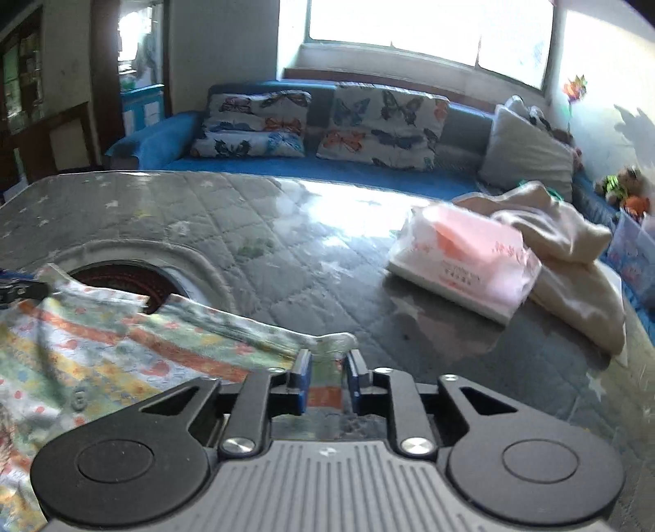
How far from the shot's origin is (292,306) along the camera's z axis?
23.3 cm

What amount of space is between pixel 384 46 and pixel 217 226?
2407mm

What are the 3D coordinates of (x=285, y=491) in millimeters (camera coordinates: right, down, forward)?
(-7, 36, 43)

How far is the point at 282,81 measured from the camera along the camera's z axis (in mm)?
1505

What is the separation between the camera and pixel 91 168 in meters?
2.005

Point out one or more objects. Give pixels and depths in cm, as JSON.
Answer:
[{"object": "beige garment", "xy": [573, 254], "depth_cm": 25.6}]

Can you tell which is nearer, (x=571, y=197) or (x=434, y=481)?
(x=434, y=481)

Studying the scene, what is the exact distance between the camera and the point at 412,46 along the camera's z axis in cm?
180.9

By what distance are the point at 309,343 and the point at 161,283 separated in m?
0.145

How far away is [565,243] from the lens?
0.261 m

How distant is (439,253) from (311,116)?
1.572 metres

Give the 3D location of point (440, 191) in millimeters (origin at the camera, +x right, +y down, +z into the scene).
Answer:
(520, -420, 1284)

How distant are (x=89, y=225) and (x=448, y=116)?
1688 millimetres

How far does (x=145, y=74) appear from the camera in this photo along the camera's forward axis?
2.655m

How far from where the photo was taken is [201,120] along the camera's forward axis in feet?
4.956

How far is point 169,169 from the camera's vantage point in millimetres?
1263

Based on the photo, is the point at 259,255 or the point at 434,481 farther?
the point at 259,255
